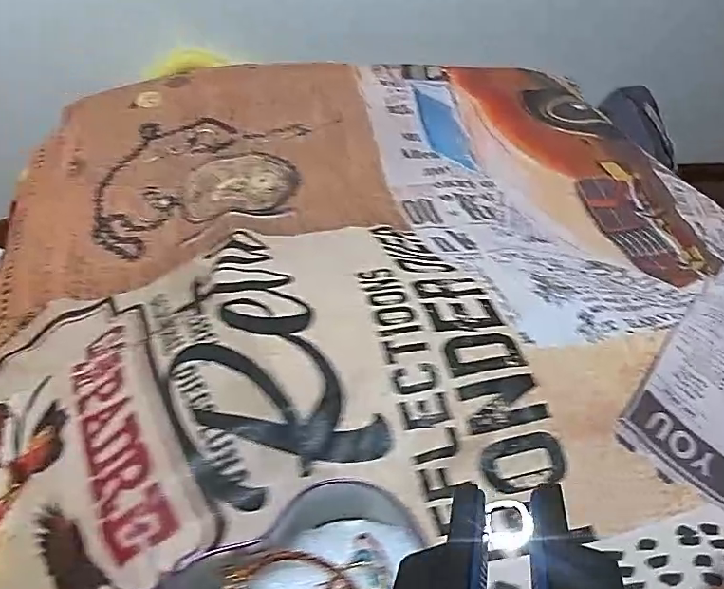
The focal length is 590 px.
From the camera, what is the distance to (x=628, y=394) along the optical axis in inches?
10.85

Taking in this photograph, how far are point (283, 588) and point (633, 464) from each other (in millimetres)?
175

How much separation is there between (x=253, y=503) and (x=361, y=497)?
2.45 inches

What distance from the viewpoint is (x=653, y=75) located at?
60.36 inches

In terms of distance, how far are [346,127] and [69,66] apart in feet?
3.29

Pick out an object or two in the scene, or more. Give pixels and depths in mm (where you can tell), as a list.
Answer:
- printed bedspread (340, 334): 311 mm
- small silver ring (510, 526)

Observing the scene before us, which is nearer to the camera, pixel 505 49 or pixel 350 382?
pixel 350 382

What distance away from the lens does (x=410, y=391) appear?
283 mm

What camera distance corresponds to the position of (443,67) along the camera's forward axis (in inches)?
30.68

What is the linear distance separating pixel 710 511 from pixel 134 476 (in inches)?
10.94

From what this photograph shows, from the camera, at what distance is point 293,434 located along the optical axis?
0.880 feet

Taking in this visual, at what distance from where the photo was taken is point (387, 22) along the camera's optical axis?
1351 millimetres

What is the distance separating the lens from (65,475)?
0.27 meters

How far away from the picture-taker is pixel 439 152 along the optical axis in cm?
64.2

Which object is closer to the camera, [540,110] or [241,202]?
[241,202]

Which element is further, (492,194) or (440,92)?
(440,92)

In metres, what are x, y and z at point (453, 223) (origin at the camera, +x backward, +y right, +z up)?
(-0.521, 0.081, 0.064)

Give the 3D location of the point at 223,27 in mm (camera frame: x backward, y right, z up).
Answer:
(-1285, -365, 638)
